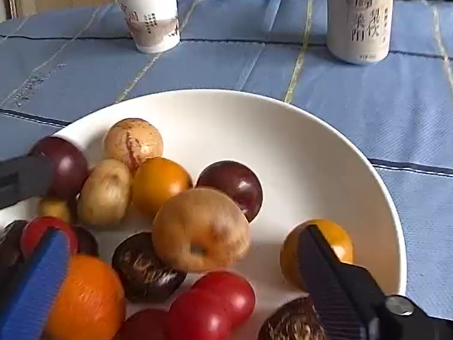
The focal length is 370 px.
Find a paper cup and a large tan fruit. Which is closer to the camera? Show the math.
Paper cup: pixel (147, 9), depth ≈ 38.2 cm
Large tan fruit: pixel (199, 230), depth ≈ 16.8 cm
Depths: 16.8 < 38.2
Closer to the camera: large tan fruit
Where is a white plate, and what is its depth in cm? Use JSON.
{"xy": [374, 200], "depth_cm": 18.3}
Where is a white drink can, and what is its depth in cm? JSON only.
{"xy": [359, 12], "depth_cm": 29.4}
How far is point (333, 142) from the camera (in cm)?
21.9
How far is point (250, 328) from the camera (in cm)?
16.8
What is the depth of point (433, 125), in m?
0.254
